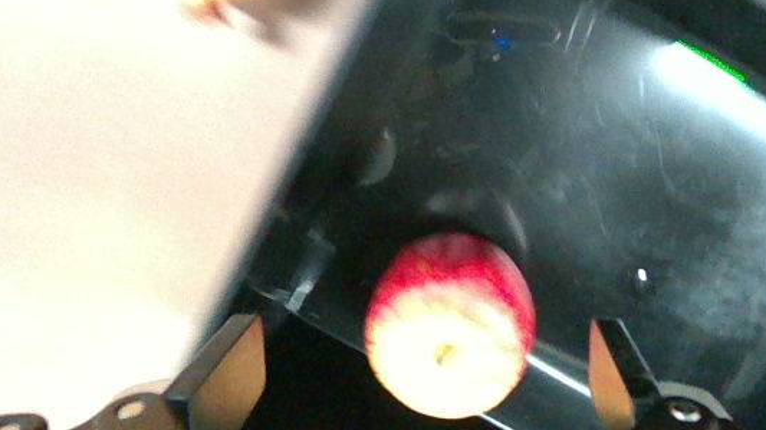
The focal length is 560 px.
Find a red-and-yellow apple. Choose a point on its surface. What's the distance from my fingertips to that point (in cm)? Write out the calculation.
Where the fingertips would meet: at (426, 347), depth ~ 16.4 cm
Red-and-yellow apple: at (450, 325), depth ~ 21.5 cm
Ahead = object depth - fingertip depth = 21.5 - 16.4 = 5.1 cm
Right of the fingertips ~ 0.6 cm
Down from the fingertips ~ 1.1 cm
Total distance = sqrt(ahead**2 + right**2 + down**2) = sqrt(5.1**2 + 0.6**2 + 1.1**2) = 5.3 cm
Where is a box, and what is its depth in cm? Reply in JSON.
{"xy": [687, 160], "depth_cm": 26.0}
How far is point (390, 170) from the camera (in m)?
0.27
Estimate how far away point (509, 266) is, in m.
0.24
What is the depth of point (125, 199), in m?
0.29
